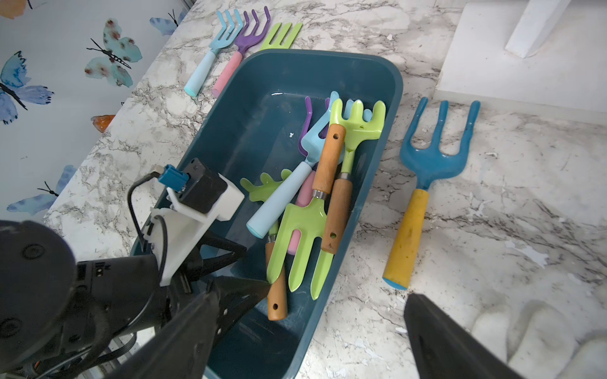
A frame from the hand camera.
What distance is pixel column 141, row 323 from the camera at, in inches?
~6.1 inches.
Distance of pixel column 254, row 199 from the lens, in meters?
~0.307 meters.
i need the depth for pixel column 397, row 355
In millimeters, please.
~208 millimeters.
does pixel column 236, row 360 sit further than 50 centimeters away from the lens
No.
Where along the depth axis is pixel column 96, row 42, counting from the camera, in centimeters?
~51.3 centimeters.
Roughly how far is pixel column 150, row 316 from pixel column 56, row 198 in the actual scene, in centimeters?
~63.1 centimeters.
